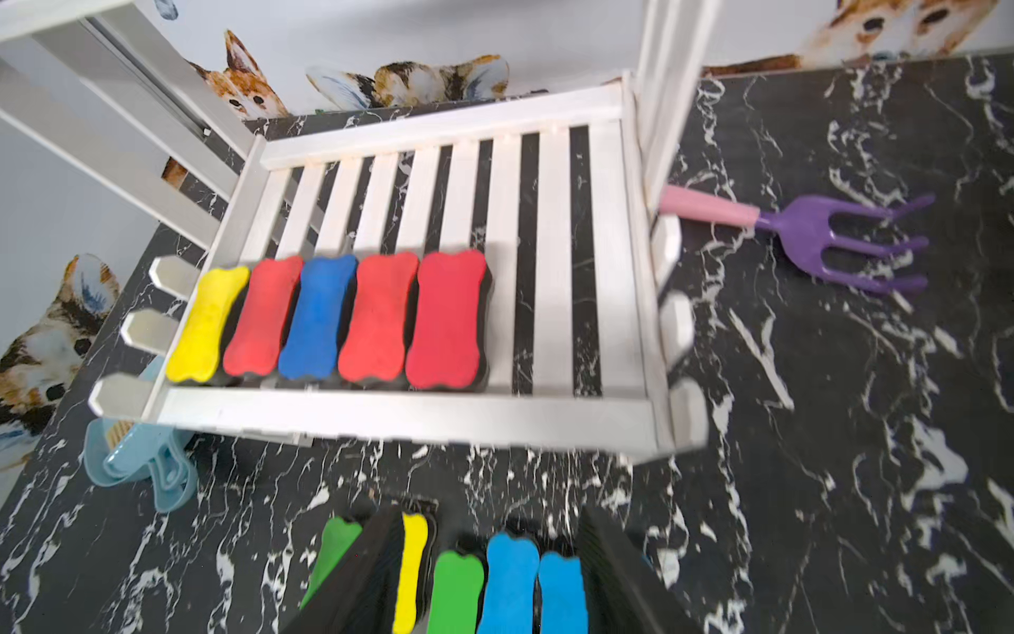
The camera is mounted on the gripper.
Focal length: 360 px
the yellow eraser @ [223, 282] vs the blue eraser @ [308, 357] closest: The blue eraser.
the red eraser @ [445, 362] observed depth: 176 mm.
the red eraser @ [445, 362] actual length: 70 mm.
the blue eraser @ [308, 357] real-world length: 68 mm.
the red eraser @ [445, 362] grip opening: 36 mm.
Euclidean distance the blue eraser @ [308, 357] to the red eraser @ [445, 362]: 79 mm.
